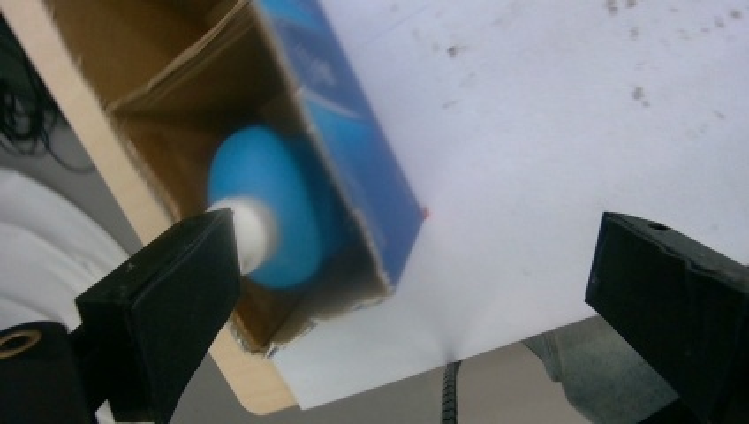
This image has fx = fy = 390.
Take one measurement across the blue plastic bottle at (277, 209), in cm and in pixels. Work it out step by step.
Real span ≈ 8.2 cm
Opposite edges: (239, 131), (310, 275)
Span in pixels = √((310 − 239)² + (275 − 131)²) = 161 px
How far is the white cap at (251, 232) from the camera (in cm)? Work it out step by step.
Real span ≈ 2.9 cm
Opposite edges: (234, 199), (265, 258)
Span in pixels = √((265 − 234)² + (258 − 199)²) = 67 px
Distance = focal length × real span ÷ span in pixels = 390 × 2.9 ÷ 67 = 16.9 cm
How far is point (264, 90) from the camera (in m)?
0.307
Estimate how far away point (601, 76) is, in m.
0.291
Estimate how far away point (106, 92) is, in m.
0.198
